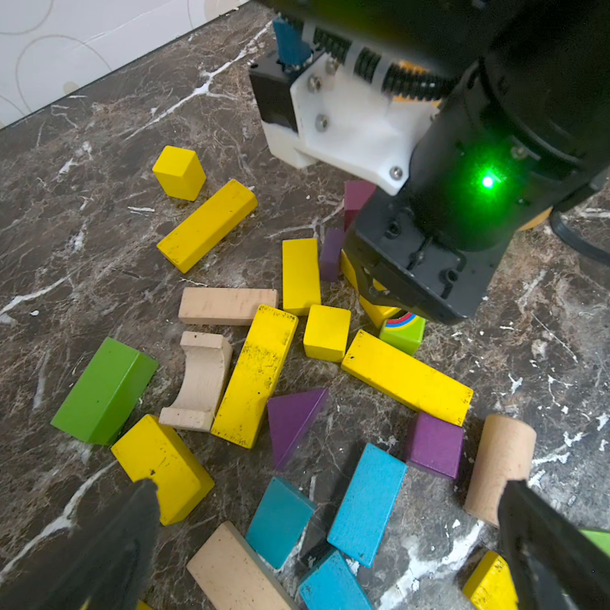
**Question:** Which way should the camera turn, left or right, for the cubes to leave the frame before whatever is at the centre of the current view does?
**Answer:** Right.

**Question:** If you tore the picture into two strips with a vertical tear separating the yellow building blocks from the long bars, which strip would the long bars be on, the left or right strip?
**Answer:** Right.

**Question:** In a left-right mirrored copy of the photo, which side of the cubes is the long bars on, left or right?
**Answer:** Left.

**Question:** In pixel coordinates where y counts downward from the top row, which of the cubes or the long bars has the smaller y value?
**Answer:** The cubes.

**Question:** If the image gets a direction arrow showing which way the gripper must move to reach the yellow building blocks, does it point left or right?
**Answer:** Left.

